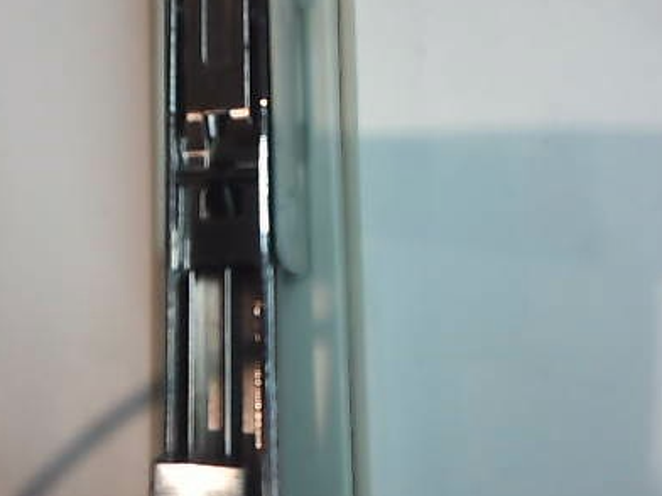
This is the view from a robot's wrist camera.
Pixel (612, 54) appears at a camera distance of 13.5 centimeters.
The range from the camera to pixel (477, 424) is 13.0 centimeters.
Taking depth into account, pixel (612, 54) and pixel (554, 412) are 6.0 centimeters apart.
Looking through the camera, pixel (485, 429) is about 13.0 centimeters away.
